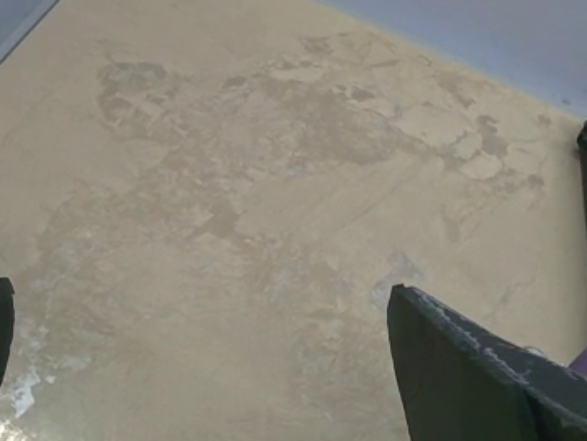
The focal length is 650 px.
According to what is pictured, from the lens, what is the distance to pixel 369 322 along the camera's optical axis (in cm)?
46.1

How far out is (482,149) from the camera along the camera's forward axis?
22.93 inches

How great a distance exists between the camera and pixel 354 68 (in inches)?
23.38

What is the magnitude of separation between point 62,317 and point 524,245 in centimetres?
36.3

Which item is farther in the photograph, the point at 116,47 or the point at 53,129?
the point at 116,47

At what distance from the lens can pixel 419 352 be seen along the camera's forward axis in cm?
13.0

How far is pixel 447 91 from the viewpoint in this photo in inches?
24.05

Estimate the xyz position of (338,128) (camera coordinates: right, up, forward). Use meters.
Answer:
(0.037, 0.079, 0.549)

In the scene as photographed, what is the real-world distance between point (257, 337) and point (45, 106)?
0.781 feet

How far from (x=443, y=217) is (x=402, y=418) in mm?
172

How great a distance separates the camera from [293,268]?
0.47 meters

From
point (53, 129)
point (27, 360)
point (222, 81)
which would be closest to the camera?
point (27, 360)

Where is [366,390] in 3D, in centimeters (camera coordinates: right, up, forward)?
(4.7, -11.2, 43.4)

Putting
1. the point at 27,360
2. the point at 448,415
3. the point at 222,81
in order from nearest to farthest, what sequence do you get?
the point at 448,415, the point at 27,360, the point at 222,81

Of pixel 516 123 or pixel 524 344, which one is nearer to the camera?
pixel 524 344

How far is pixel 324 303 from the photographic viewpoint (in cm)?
45.8

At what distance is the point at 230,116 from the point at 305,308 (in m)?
0.17

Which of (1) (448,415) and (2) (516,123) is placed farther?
(2) (516,123)

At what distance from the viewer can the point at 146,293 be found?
424mm

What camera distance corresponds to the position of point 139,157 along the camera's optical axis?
477 millimetres

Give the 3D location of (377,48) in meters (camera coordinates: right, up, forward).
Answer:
(0.079, 0.164, 0.617)

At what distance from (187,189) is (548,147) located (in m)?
0.34

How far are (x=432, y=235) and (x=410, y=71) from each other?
0.18 metres
